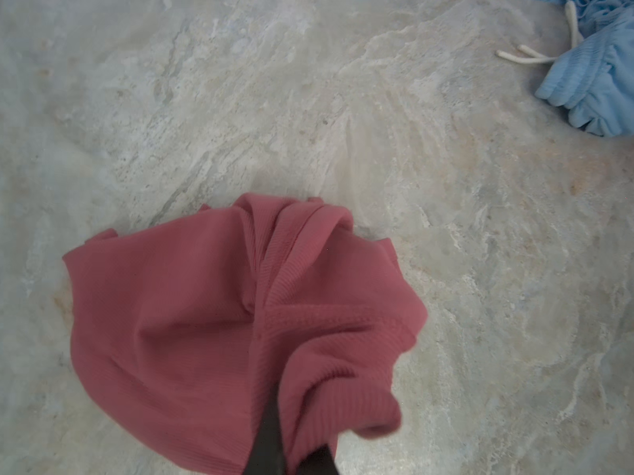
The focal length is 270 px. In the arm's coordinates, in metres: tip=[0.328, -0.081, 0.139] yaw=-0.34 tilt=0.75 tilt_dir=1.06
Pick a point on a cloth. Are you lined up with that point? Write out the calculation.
Cloth: pixel (246, 297)
Going straight down, the gripper lands at: (261, 355)
Offset right in the picture ≈ -0.015 m
Offset up in the picture ≈ 0.038 m
Picture right, in the arm's axes = (cos(yaw), sin(yaw)) = (cos(-0.34), sin(-0.34)) = (0.943, -0.333)
Picture up, in the arm's axes = (-sin(yaw), cos(yaw)) = (0.333, 0.943)
Move = offset right * picture right + offset up * picture up = -0.015 * (0.943, -0.333) + 0.038 * (0.333, 0.943) = (-0.001, 0.041) m
Goal = tip + move = (0.328, -0.081) + (-0.001, 0.041) = (0.327, -0.040) m
Distance to move = sqrt((-0.001)^2 + 0.041^2) = 0.041 m
Lined up (within 0.02 m)? 0.041 >= 0.02, so no
